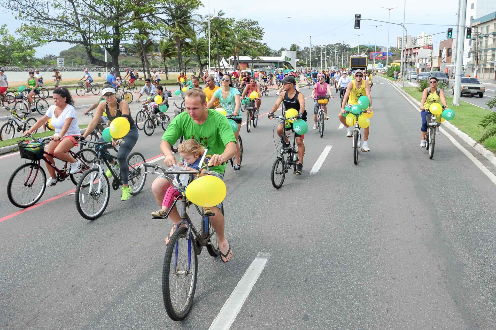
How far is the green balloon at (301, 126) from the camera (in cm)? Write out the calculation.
Opposite edges: (300, 118), (300, 135)
True size ≈ 29.5 cm
Apparent size = 135 - 118 = 17 px
Focal length ≈ 420 px
Distance = focal length × true size / apparent size = 420 × 29.5 / 17 = 728.8 cm
